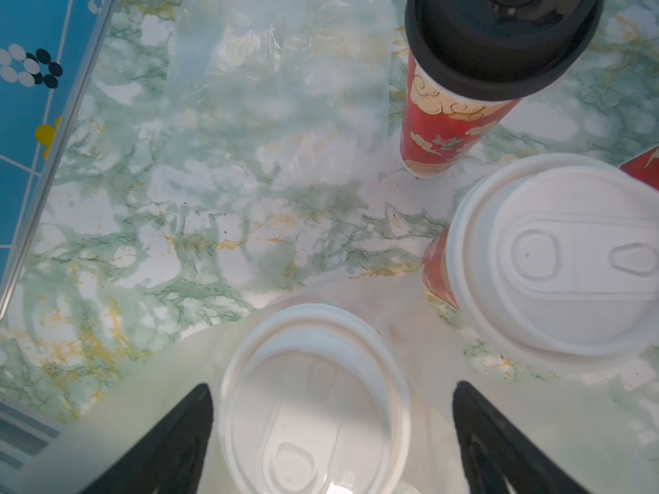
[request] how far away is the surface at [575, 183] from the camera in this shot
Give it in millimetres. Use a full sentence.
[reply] In this image, the depth of the surface at [575, 183] is roughly 117 millimetres.
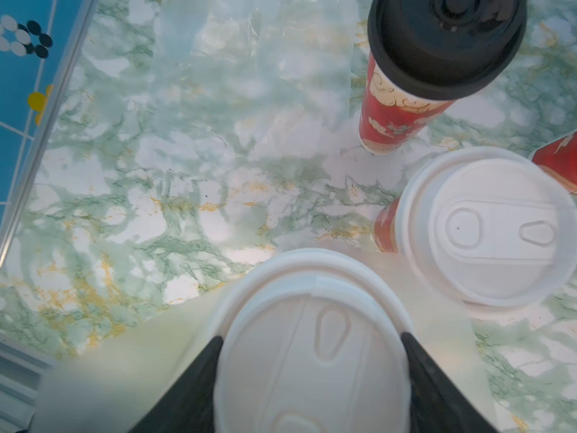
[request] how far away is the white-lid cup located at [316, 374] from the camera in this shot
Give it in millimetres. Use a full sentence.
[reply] In this image, the depth of the white-lid cup located at [316, 374] is roughly 81 millimetres.
